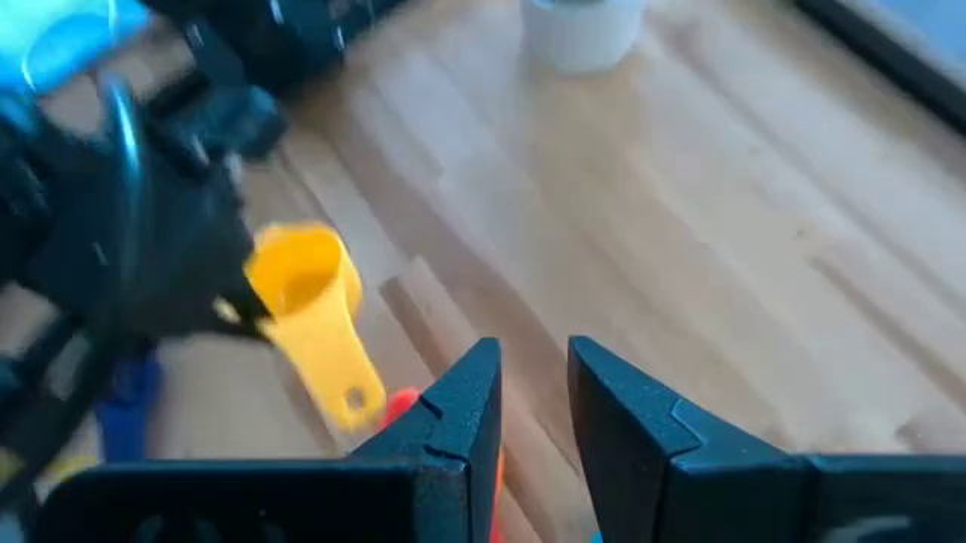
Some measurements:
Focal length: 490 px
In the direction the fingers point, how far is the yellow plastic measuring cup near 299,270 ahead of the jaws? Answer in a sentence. The yellow plastic measuring cup near 299,270 lies ahead of the gripper tips, along the gripper axis, by 20.5 cm.
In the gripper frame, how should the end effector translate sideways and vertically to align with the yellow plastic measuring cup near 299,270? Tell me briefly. You'd move 13.9 cm left and 5.4 cm down.
